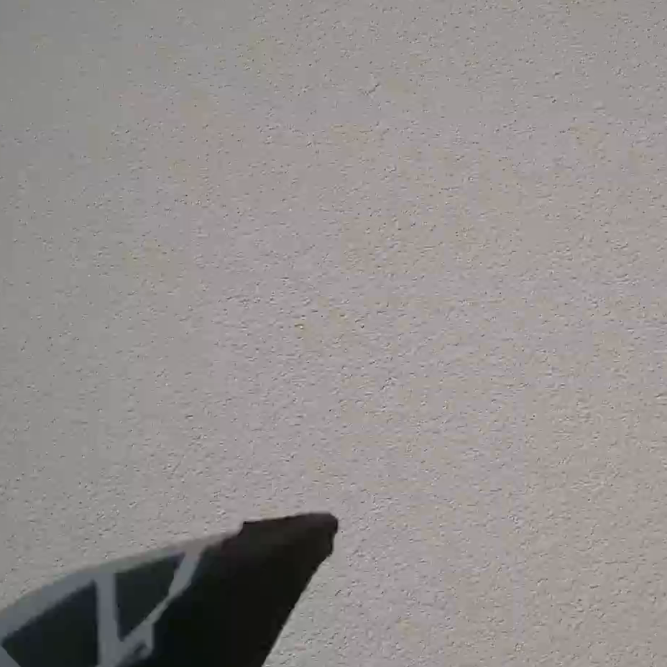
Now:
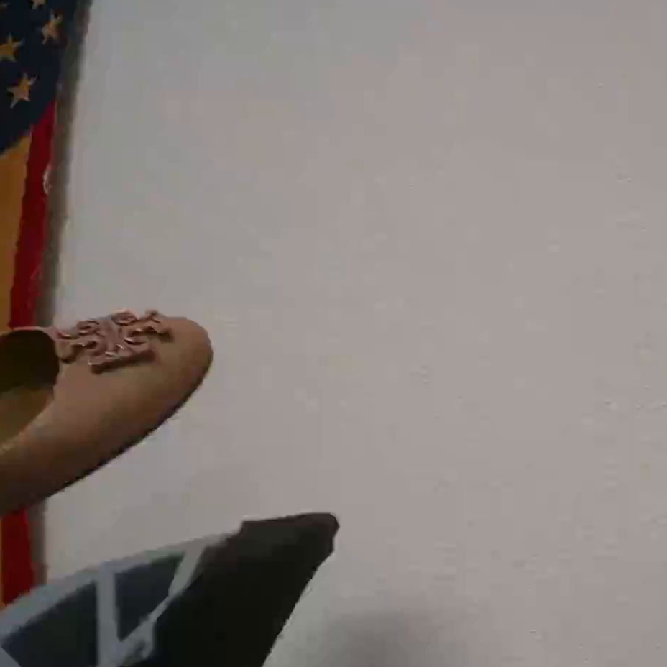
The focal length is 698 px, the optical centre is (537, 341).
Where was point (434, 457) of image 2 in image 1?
[5, 584]
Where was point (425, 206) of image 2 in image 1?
[23, 307]
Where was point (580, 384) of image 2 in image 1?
[160, 511]
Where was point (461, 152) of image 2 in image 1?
[68, 251]
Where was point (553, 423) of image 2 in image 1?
[129, 553]
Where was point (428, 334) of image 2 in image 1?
[9, 448]
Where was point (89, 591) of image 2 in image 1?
on the gripper
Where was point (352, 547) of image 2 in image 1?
out of view
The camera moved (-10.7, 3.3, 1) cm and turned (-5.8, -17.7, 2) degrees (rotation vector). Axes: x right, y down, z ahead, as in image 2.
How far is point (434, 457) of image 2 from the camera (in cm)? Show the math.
In image 1: (5, 584)
Lens distortion: too large to triangulate
Estimated depth ~ 42.1 cm
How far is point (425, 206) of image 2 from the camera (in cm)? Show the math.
In image 1: (23, 307)
Lens distortion: too large to triangulate
Estimated depth ~ 46.0 cm
